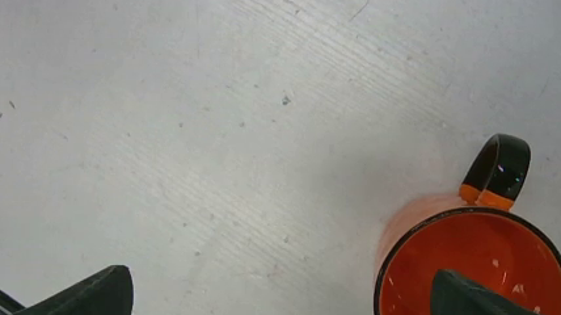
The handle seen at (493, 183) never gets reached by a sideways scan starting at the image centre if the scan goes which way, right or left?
left
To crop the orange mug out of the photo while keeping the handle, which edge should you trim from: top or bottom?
bottom
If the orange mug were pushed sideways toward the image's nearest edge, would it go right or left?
right
